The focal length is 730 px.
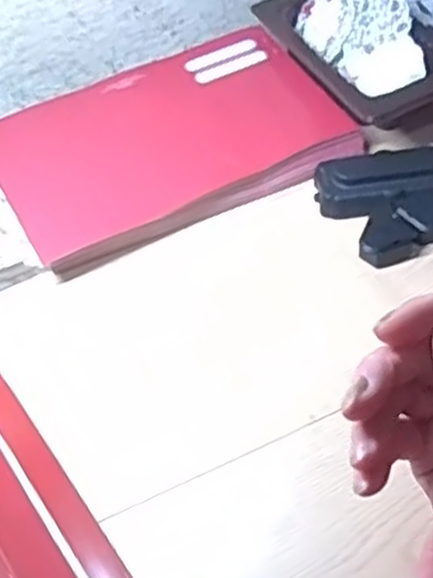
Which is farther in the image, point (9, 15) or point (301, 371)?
point (9, 15)

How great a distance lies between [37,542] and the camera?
0.411 meters

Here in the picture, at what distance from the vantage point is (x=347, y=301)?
0.511 m

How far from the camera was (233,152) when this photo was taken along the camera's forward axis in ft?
1.962

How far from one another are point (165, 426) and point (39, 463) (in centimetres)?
8.0

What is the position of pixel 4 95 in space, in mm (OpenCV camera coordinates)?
(-173, -156, 669)

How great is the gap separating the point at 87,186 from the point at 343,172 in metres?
0.194

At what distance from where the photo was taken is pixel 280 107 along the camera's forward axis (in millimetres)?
619

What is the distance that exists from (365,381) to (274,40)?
1.542 ft

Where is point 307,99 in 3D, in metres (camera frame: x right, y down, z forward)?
(0.077, -0.152, 0.623)

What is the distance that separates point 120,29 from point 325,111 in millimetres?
191

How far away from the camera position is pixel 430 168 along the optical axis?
0.552 meters

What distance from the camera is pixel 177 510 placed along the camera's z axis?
0.434 metres

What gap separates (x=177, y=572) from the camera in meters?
0.404

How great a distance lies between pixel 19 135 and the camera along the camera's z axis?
0.642 meters

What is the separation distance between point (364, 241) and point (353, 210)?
0.040 meters

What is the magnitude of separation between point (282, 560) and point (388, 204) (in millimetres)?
274

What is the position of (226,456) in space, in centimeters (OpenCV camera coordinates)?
(0.7, 10.7, 45.8)

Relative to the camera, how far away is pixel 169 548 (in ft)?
1.361
